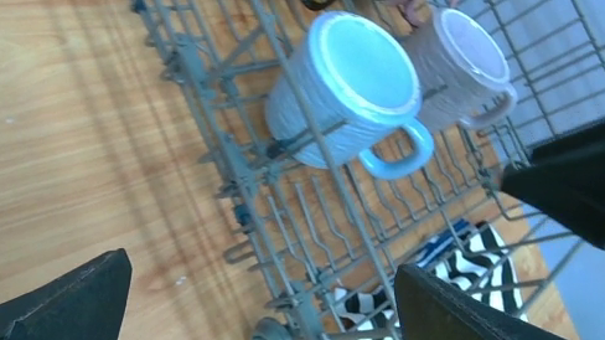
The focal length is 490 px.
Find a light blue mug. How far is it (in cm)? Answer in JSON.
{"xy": [356, 76], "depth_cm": 34.8}
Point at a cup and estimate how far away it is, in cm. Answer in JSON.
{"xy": [458, 60], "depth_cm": 43.0}
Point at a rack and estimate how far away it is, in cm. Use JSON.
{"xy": [320, 231], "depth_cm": 45.6}
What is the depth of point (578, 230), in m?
0.31
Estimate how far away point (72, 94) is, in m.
0.36
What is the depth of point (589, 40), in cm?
57.6
